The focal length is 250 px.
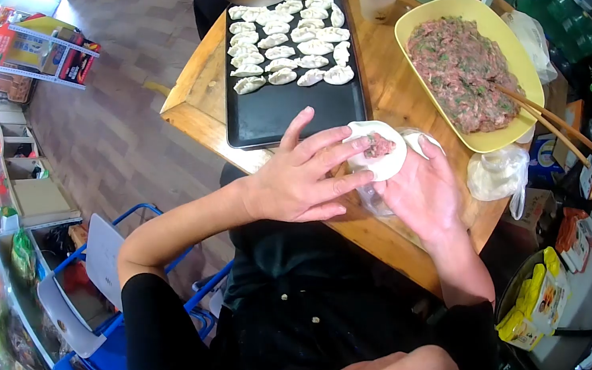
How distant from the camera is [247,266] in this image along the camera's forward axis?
51.1 cm

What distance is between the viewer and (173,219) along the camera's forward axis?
0.963 ft

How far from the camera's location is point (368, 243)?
37.2 centimetres

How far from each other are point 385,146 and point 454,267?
196 mm

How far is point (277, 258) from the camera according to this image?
424 mm

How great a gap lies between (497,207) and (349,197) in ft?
0.925

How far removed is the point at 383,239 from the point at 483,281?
19.0 cm

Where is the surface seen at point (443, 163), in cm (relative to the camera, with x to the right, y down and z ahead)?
(16.3, -2.6, 23.5)

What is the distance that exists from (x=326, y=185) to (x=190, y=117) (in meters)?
0.313

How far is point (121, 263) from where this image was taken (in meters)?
0.286

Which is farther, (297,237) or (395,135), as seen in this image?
(297,237)

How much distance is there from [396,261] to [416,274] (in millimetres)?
47

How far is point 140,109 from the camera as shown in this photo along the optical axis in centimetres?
115.7

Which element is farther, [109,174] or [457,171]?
[109,174]

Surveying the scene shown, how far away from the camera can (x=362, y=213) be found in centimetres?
37.2

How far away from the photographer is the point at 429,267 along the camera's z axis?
351mm

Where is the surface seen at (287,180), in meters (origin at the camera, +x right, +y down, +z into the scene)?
(-0.009, -0.005, 0.261)

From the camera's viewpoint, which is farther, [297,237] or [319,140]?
[297,237]

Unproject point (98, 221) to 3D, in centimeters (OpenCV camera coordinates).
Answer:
(-83.5, 14.2, 77.7)

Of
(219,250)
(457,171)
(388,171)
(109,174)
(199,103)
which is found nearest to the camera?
(388,171)

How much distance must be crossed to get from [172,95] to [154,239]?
303 mm

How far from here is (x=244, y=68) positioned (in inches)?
14.92

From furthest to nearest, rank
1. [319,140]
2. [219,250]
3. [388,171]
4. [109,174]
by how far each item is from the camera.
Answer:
[109,174]
[219,250]
[388,171]
[319,140]
